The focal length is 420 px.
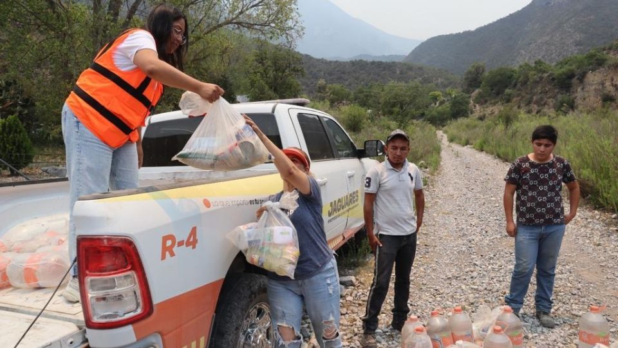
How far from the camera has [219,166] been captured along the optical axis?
7.43ft

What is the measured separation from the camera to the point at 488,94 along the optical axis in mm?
61094

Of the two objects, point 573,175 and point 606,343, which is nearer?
point 606,343

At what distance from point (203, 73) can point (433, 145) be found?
1121 cm

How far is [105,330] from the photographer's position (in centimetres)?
169

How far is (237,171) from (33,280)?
1.49 meters

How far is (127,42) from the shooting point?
7.54ft

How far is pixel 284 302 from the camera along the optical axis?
8.23 feet

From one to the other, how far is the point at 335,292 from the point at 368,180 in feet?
4.03

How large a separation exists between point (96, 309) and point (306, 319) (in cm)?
256

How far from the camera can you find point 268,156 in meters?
2.33

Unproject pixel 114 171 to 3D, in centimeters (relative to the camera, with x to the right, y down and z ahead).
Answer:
(-124, -1, 267)

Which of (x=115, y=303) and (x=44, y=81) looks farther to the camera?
(x=44, y=81)

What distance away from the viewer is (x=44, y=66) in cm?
1337

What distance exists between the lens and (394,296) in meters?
3.74

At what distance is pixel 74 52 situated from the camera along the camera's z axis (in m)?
11.4

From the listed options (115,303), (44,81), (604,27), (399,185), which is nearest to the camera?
(115,303)

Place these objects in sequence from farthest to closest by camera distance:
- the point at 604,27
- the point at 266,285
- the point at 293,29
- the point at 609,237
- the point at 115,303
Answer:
the point at 604,27, the point at 293,29, the point at 609,237, the point at 266,285, the point at 115,303

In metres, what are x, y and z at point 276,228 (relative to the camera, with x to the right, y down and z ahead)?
(-0.17, 0.29, 2.25)

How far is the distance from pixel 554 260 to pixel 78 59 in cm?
1208

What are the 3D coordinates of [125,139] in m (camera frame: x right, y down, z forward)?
(-1.09, -0.20, 2.48)

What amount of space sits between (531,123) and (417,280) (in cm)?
1966
